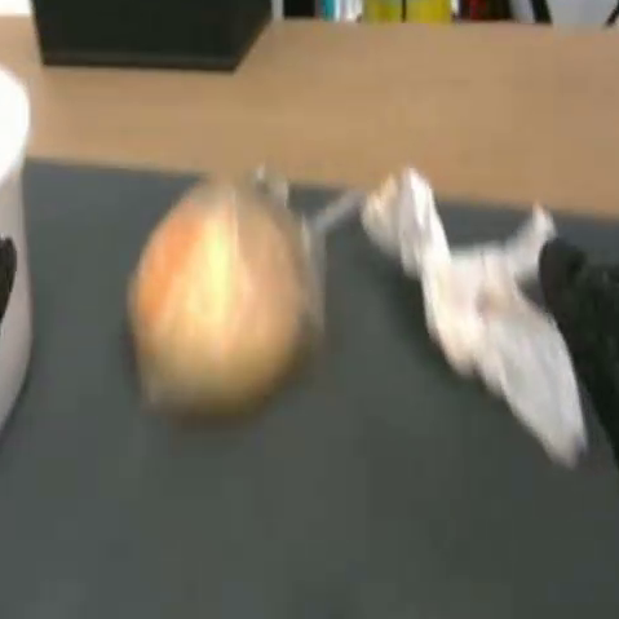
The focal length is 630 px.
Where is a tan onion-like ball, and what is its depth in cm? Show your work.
Position in the image: (220, 297)
Edge pixels: (129, 301), (314, 301)
Size in the image = 314 - 129 = 185 px
True size ≈ 7.7 cm
Distance = focal length * true size / size in the image = 630 * 7.7 / 185 = 26.2 cm
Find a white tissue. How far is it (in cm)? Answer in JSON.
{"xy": [495, 336], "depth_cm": 25.5}
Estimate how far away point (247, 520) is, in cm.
22.9
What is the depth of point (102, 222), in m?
0.38
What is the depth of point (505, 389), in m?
0.25
